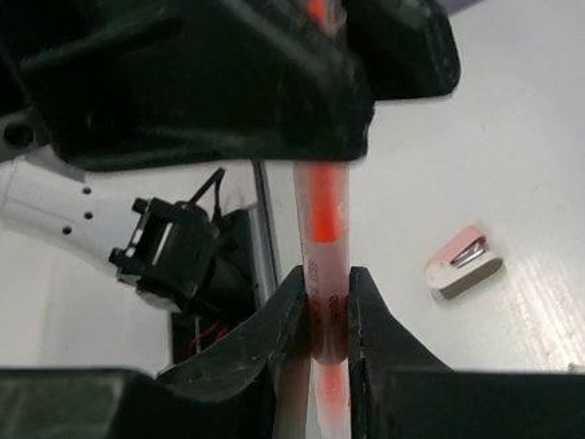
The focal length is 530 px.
1. I'd like to know how much farther point column 400, row 316 is than point column 72, row 38 from where the camera is.
0.350 m
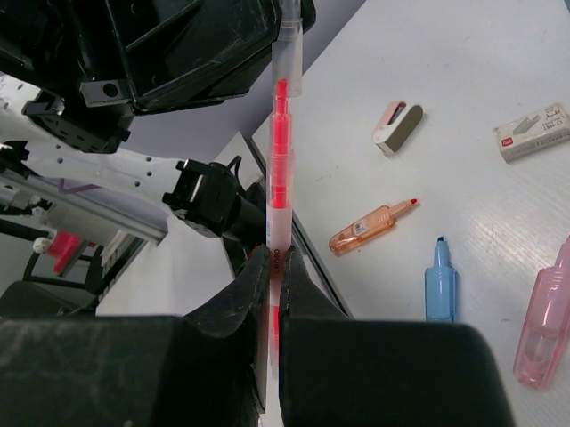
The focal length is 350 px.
2. I'd like to know how much farther point column 65, row 286 is than point column 301, row 116 from where the camera is.
1.090 m
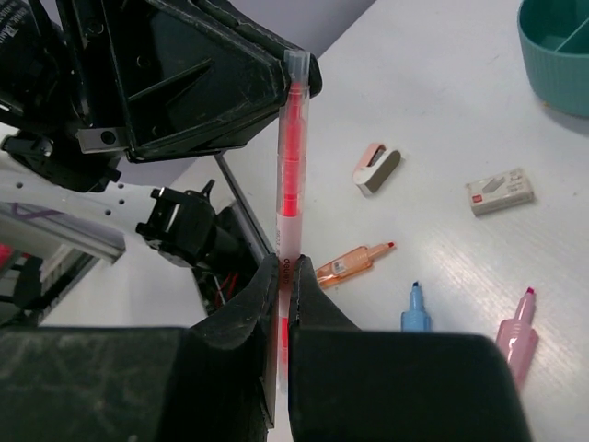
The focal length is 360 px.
3. I'd like to know how much farther point column 5, row 168 is than point column 31, row 139 from where the camera is.
0.124 m
